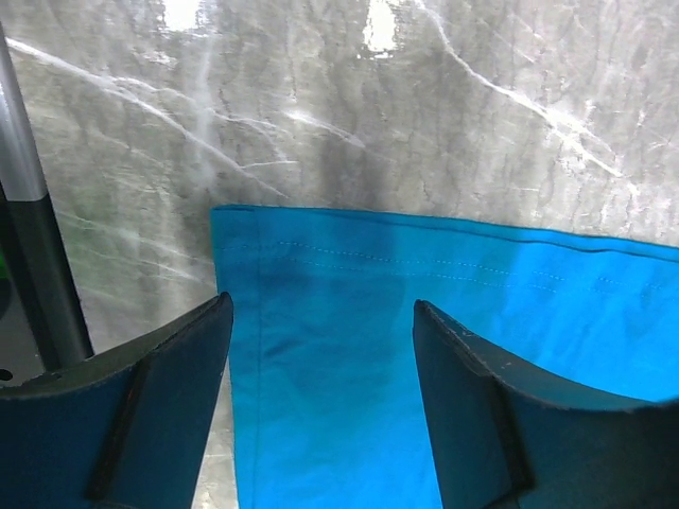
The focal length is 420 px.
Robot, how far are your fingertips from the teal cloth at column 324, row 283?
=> Roughly 1.8 centimeters.
